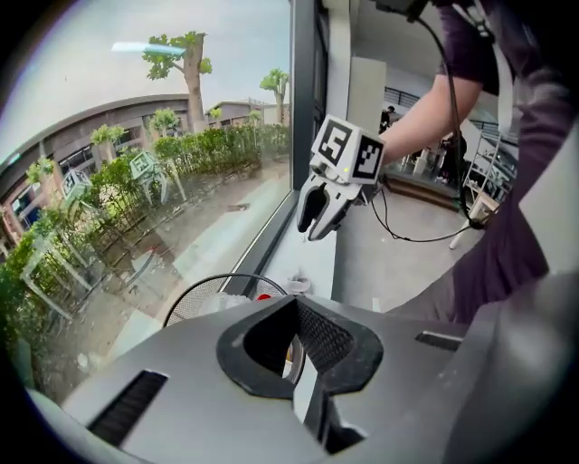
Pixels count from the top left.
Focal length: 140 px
[request] Tell me the distance from the viewpoint to the surface at column 405, row 258. No need to be exact.
[reply] That's 97 cm.
[request] How much further from the lens than the surface at column 324, row 171 is the surface at column 369, row 296? No need to be exact.
[reply] Estimated 58 cm.
[request] Can you see whether the surface at column 322, row 118 or the surface at column 268, row 227 is farther from the camera?
[reply] My answer is the surface at column 322, row 118.
[request] At what distance from the camera does the surface at column 257, row 116 appear? No need to be exact.
[reply] Its depth is about 44 cm.
